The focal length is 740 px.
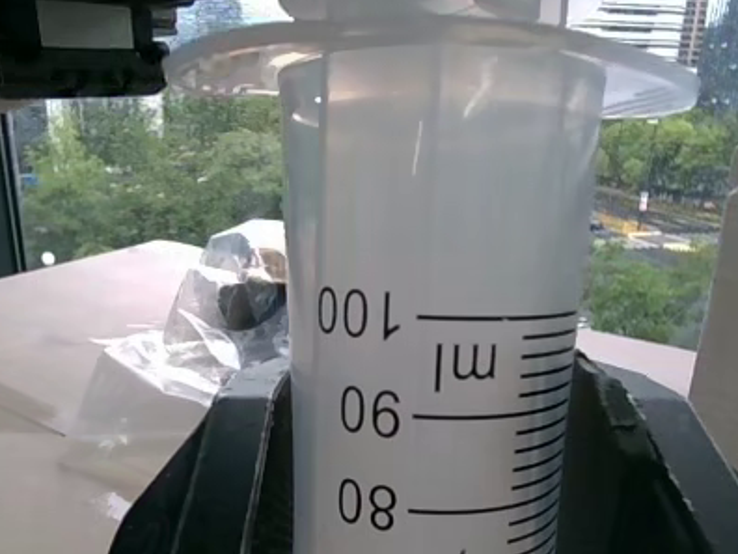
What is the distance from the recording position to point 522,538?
0.257ft

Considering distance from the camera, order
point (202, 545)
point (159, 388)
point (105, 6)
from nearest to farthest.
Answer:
point (202, 545), point (105, 6), point (159, 388)

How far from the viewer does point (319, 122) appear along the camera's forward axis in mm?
76

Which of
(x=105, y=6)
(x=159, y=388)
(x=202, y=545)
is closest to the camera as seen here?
(x=202, y=545)

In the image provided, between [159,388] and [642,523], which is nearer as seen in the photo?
[642,523]

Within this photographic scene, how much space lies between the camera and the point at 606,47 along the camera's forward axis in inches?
2.96

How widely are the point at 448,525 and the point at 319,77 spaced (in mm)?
48

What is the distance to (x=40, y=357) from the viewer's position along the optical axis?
1.656 feet

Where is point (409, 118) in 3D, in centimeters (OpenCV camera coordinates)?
(0.4, -1.5, 7.2)

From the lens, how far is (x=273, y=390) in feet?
0.267

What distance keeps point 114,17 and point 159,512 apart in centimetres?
9.4

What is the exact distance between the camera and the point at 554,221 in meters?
0.076

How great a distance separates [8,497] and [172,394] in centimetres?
10.9

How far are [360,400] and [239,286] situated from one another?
1.296ft

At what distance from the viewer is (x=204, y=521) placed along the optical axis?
6.1 cm

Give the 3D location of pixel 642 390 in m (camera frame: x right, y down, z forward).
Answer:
(0.029, 0.012, 0.078)

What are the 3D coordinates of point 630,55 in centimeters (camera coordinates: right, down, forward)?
(2.6, -2.2, 7.7)

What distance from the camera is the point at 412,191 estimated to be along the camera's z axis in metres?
0.073

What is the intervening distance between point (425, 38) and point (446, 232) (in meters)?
0.018

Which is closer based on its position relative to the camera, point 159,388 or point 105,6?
point 105,6

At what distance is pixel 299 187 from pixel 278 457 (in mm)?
29

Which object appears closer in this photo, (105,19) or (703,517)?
(703,517)

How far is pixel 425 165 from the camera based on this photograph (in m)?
0.073
